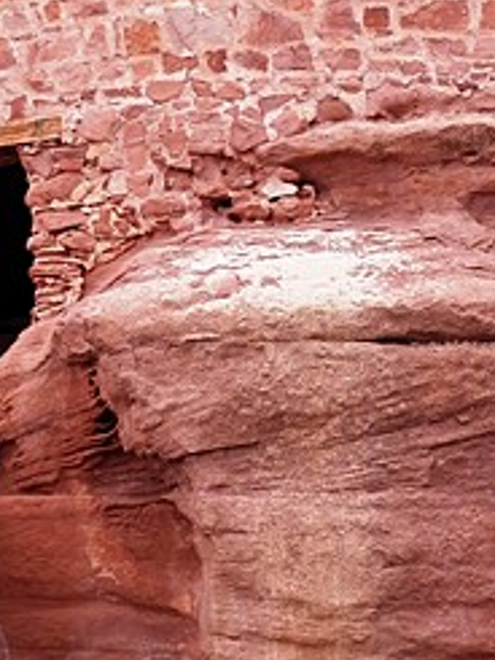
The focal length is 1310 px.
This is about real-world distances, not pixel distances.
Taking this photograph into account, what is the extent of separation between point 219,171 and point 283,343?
161cm

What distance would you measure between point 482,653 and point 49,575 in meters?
2.49

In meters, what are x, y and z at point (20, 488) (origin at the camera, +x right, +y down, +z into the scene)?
(-1.33, 0.93, 7.60)

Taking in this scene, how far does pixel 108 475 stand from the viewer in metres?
7.44

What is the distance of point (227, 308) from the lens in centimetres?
688

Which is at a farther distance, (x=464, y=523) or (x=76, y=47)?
(x=76, y=47)

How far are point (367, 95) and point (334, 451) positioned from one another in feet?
7.71

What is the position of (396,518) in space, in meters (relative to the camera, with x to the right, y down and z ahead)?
(0.76, 0.96, 6.65)

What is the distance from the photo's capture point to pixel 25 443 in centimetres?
760

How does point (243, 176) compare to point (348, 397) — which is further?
point (243, 176)

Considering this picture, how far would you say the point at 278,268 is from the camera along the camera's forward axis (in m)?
7.07

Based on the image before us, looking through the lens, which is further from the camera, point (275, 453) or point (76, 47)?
point (76, 47)

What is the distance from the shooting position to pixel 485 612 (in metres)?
6.67

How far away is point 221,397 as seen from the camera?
6780 millimetres

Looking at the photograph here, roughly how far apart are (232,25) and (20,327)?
3936 millimetres

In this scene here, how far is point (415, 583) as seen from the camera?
21.6 feet

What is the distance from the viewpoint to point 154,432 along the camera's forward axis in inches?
273

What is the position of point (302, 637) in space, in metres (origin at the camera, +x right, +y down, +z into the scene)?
(0.28, 1.55, 6.58)

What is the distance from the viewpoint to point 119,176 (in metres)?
8.06

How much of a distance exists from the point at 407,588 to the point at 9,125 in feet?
12.6

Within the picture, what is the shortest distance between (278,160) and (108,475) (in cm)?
211
